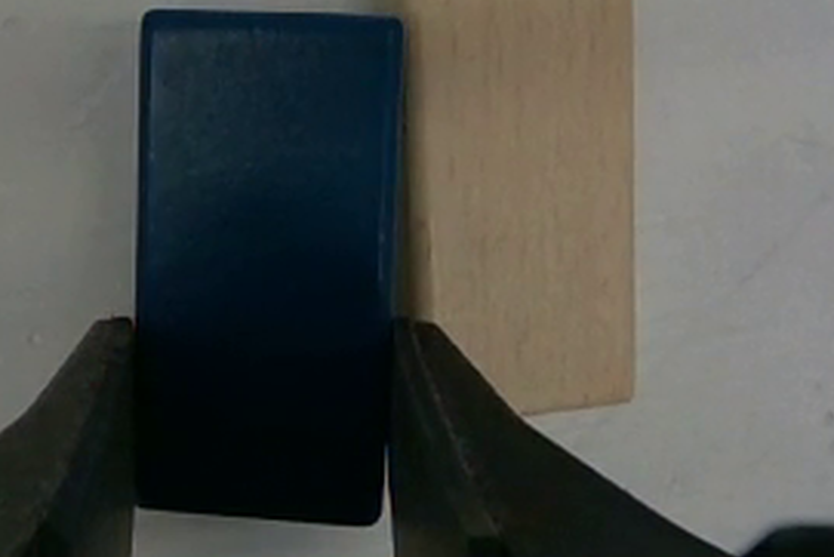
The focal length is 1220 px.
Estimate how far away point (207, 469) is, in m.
0.146
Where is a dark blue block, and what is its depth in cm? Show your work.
Location: (266, 106)
Endpoints: (257, 516), (273, 12)
Size in pixels = sqrt((273 - 257)^2 + (516 - 12)^2) = 504 px
True size: about 6.1 cm
Distance = focal length * true size / size in pixels = 1220 * 6.1 / 504 = 14.8 cm
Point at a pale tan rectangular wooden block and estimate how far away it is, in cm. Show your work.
Location: (518, 38)
Endpoints: (408, 189), (632, 178)
Size in pixels = sqrt((632 - 408)^2 + (189 - 178)^2) = 224 px
True size: about 2.9 cm
Distance = focal length * true size / size in pixels = 1220 * 2.9 / 224 = 15.8 cm
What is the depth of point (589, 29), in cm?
14.7
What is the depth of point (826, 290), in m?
0.174
